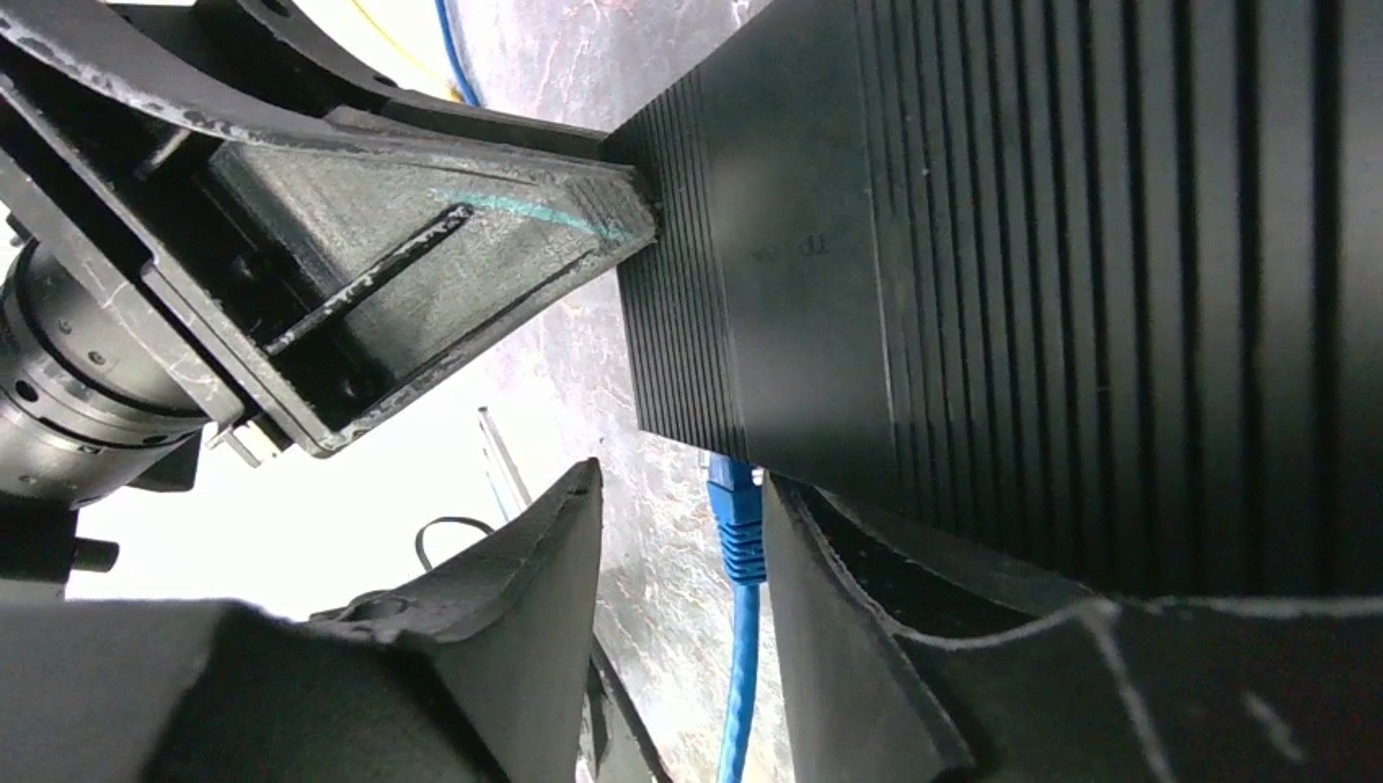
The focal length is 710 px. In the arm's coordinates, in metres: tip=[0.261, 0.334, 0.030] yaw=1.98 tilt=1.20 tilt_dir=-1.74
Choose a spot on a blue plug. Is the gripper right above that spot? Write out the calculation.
Blue plug: at (734, 508)
Where the gripper would land: (715, 468)
Error right in the picture ≈ 0.008 m
Error up in the picture ≈ -0.006 m
Picture right, in the arm's axes = (cos(yaw), sin(yaw)) = (cos(1.98), sin(1.98)) = (-0.398, 0.917)
Picture up, in the arm's axes = (-sin(yaw), cos(yaw)) = (-0.917, -0.398)
Move = error right × picture right + error up × picture up = 0.008 × (-0.398, 0.917) + (-0.006) × (-0.917, -0.398) = (0.002, 0.010) m
Target = tip + move = (0.261, 0.334) + (0.002, 0.010) = (0.263, 0.344) m
Length of the move = √(0.002² + 0.010²) = 0.010 m
Lined up (within 0.02 m)? 0.010 < 0.02, so yes
